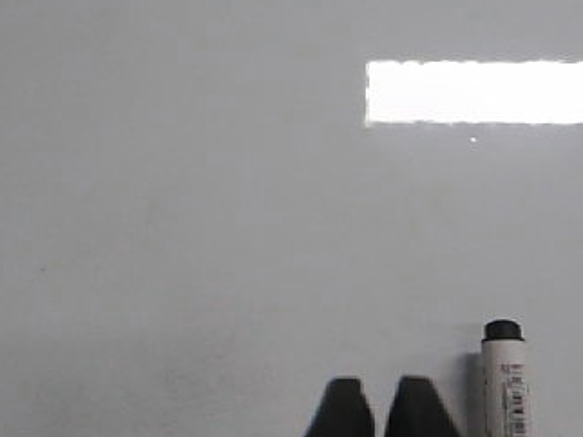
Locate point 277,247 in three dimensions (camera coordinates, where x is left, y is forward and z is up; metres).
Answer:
(0.005, 0.351, -0.011)

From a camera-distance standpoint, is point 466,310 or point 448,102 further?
point 448,102

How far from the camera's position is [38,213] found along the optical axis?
0.354 meters

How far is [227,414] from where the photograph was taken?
13.13 inches

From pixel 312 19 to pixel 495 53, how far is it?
0.261ft

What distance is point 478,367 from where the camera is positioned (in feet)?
1.112

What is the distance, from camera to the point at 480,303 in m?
0.345

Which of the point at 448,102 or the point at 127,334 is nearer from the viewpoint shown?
the point at 127,334

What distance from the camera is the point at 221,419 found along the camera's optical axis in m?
0.333

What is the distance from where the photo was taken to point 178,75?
1.215 feet

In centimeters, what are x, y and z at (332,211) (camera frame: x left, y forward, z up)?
(-1.6, 35.5, 0.3)

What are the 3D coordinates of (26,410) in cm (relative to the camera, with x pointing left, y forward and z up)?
(9.3, 33.3, -6.8)

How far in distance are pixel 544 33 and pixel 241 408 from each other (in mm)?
201

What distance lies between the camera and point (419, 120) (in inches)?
14.43

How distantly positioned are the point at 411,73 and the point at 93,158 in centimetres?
13.4

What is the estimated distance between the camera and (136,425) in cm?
33.2

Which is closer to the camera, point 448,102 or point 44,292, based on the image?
point 44,292

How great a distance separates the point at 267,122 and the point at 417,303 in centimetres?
9.5

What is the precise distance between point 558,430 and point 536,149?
0.371ft

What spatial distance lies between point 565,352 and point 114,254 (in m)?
0.177

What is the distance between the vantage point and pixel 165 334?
0.342 m
